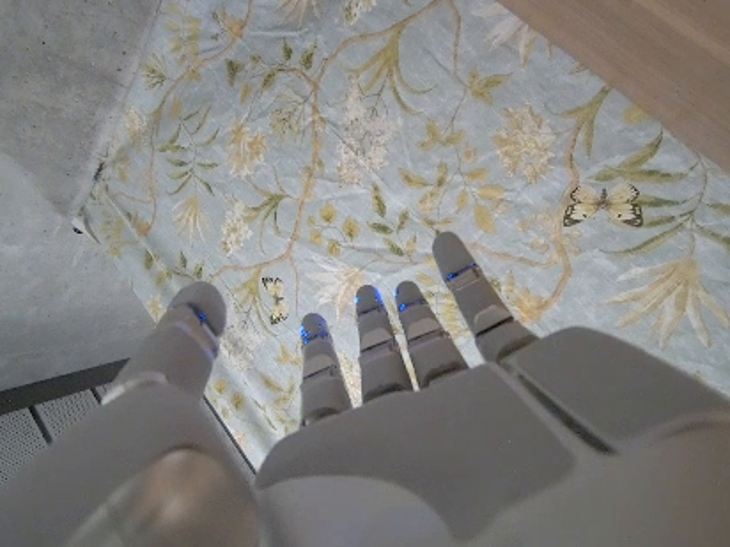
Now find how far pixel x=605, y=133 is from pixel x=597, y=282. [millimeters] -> 163 mm
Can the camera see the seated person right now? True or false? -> false
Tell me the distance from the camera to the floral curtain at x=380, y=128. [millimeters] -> 615 mm
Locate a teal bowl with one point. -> not visible
